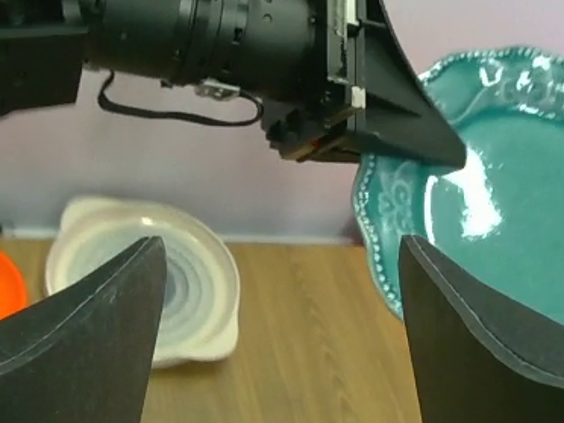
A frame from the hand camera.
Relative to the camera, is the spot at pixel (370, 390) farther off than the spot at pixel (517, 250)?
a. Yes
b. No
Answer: a
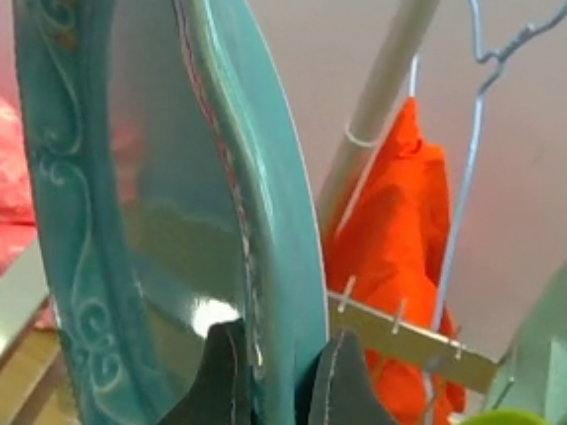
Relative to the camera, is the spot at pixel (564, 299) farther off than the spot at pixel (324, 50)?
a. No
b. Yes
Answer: a
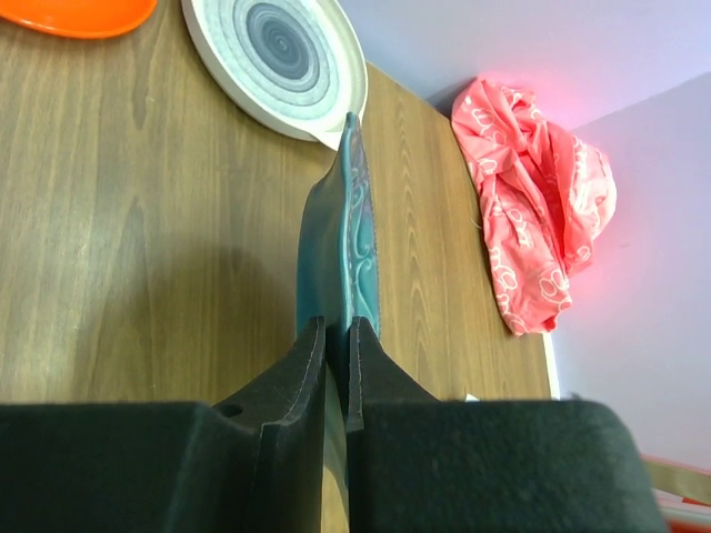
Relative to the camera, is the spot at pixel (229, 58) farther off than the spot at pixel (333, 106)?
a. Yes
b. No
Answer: b
